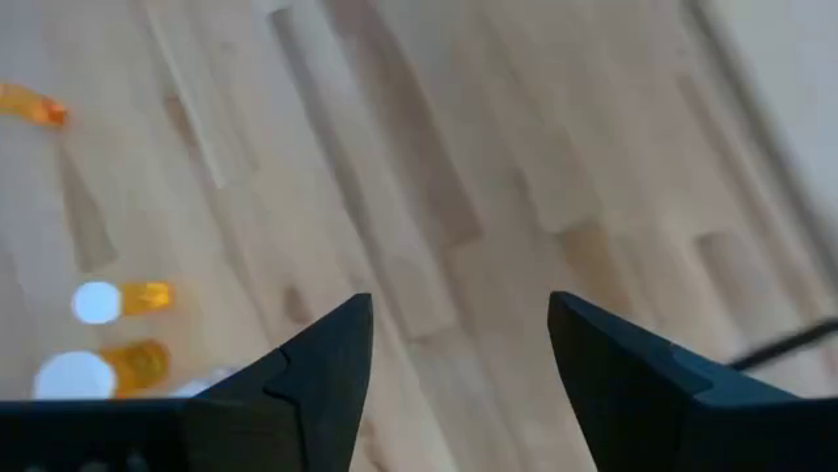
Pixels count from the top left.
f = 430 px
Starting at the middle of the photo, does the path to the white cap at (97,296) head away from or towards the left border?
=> towards
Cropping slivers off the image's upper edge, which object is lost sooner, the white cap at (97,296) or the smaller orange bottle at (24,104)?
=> the smaller orange bottle
